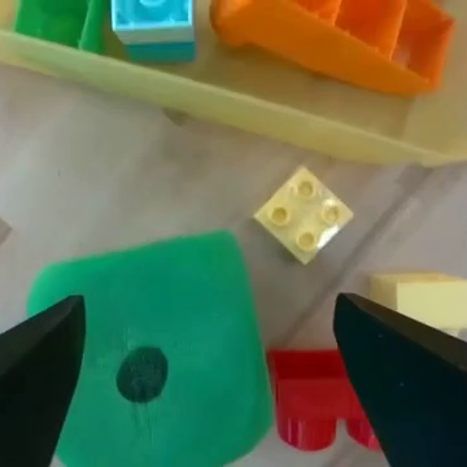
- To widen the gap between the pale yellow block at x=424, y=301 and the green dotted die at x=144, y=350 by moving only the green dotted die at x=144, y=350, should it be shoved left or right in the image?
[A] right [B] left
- [B]
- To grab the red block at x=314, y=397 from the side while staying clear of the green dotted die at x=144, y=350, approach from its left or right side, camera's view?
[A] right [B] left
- [A]
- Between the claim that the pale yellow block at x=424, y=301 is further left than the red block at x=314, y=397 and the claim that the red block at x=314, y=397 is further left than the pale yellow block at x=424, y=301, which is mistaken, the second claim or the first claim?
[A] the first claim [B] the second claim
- [A]
